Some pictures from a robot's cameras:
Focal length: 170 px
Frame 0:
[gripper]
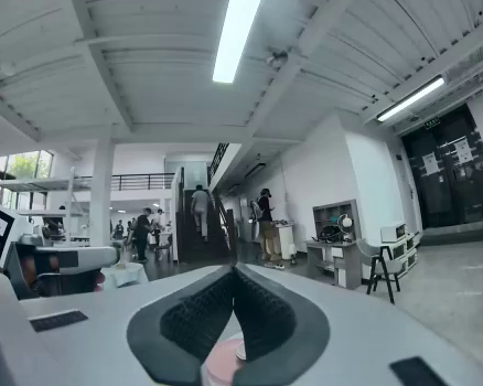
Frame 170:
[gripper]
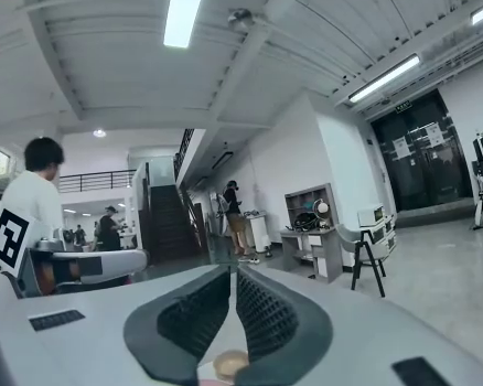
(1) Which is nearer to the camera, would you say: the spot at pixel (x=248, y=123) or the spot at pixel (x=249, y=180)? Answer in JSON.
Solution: {"answer": "spot at pixel (x=248, y=123)"}
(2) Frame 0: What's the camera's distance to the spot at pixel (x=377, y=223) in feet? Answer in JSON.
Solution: {"answer_ft": 7.8}
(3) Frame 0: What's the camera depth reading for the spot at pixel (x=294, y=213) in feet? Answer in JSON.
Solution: {"answer_ft": 13.2}
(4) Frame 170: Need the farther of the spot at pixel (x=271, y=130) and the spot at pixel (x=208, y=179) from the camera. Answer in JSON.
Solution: {"answer": "spot at pixel (x=208, y=179)"}
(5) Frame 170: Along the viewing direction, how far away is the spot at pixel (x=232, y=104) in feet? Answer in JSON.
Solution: {"answer_ft": 8.9}
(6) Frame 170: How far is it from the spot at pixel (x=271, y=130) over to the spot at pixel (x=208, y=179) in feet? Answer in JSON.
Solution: {"answer_ft": 10.0}
